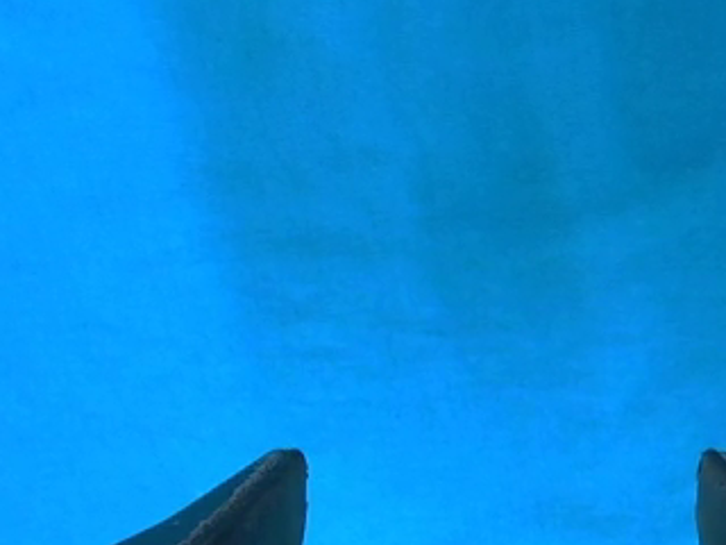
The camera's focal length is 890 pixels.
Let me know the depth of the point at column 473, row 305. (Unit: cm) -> 18.7 centimeters
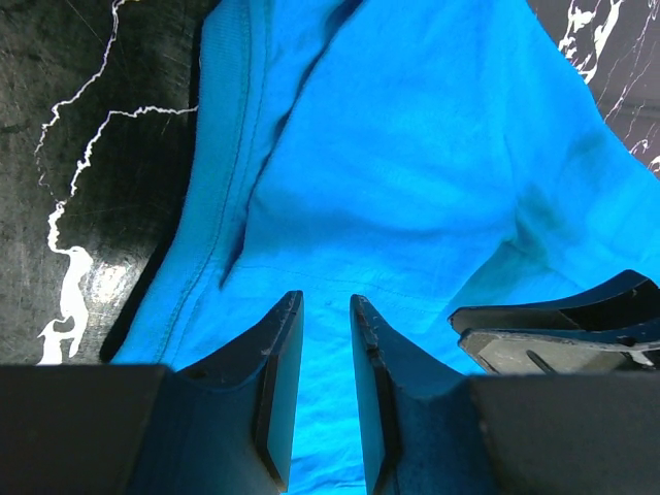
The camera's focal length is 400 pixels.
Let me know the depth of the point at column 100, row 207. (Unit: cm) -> 13.5 centimeters
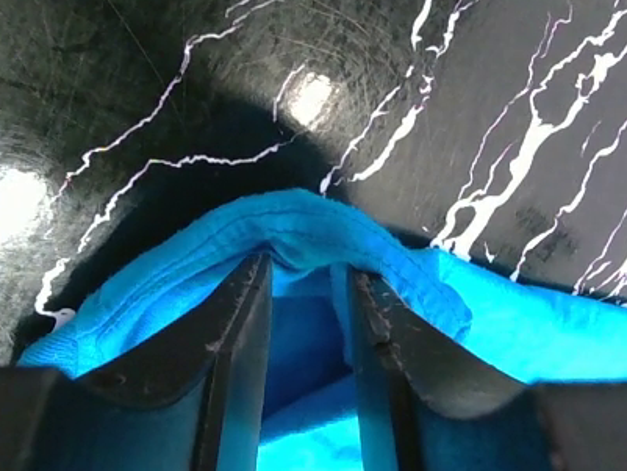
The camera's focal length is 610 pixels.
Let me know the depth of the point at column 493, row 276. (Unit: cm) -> 22.3 centimeters
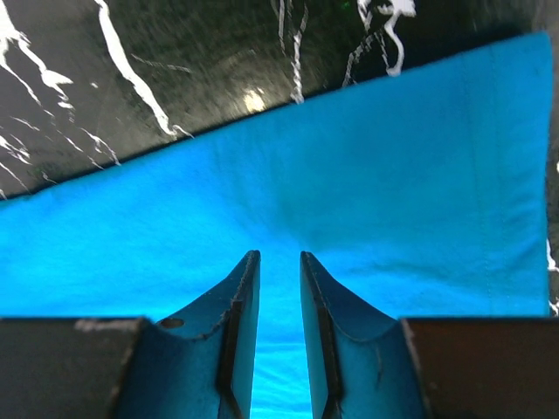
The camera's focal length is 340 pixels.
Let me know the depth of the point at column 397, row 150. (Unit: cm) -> 12.0 centimeters
